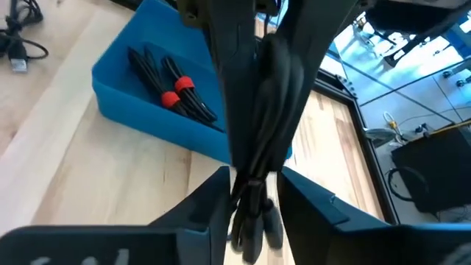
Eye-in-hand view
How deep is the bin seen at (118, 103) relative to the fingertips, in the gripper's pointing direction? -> 0.158 meters
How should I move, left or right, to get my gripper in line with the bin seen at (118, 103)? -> Left
